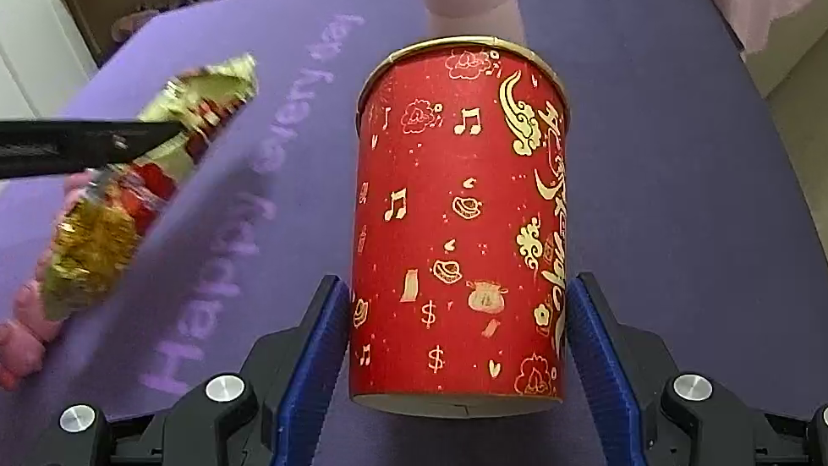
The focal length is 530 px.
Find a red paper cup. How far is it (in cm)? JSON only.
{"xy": [458, 228], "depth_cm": 10.6}
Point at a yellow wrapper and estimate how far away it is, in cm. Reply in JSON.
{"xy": [97, 236], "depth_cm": 16.9}
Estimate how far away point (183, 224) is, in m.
0.239
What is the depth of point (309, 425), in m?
0.078
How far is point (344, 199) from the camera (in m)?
0.233
